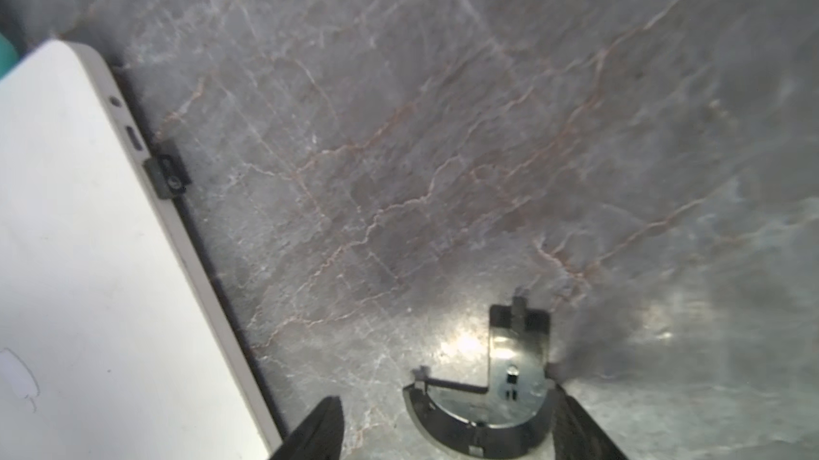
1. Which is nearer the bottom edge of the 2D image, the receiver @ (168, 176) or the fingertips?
The fingertips are closer to the bottom edge than the receiver @ (168, 176).
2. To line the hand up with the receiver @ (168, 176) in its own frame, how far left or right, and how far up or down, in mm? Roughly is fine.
To line the gripper up with the receiver @ (168, 176) in its own frame, it should move 103 millimeters left and 52 millimeters up.
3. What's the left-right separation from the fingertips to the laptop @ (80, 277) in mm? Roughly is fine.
The lateral move that lines the hand up with the laptop @ (80, 277) is 159 millimeters left.
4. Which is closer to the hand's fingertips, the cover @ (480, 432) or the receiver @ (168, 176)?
Of the cover @ (480, 432) and the receiver @ (168, 176), the one closer to the gripper's fingertips is the cover.
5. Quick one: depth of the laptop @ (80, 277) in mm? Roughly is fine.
The picture puts the laptop @ (80, 277) at a depth of 140 millimeters.
